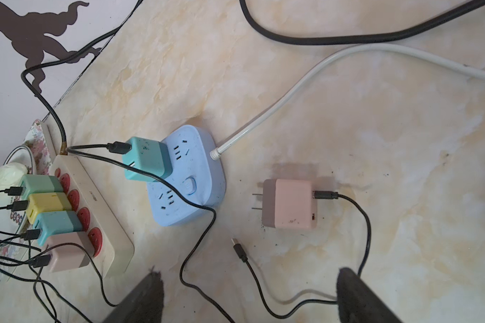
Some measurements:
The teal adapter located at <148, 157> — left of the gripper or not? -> Yep.
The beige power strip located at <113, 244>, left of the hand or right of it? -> Left.
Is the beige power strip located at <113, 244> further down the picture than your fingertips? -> Nope.
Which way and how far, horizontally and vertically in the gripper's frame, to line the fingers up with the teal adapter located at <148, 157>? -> 11.3 cm to the left, then 3.7 cm down.
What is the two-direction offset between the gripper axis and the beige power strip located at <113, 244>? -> 18.8 cm to the left, then 16.6 cm down.
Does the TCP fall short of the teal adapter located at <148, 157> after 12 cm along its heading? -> Yep.
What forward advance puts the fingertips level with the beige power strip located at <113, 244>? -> About 17.3 cm.
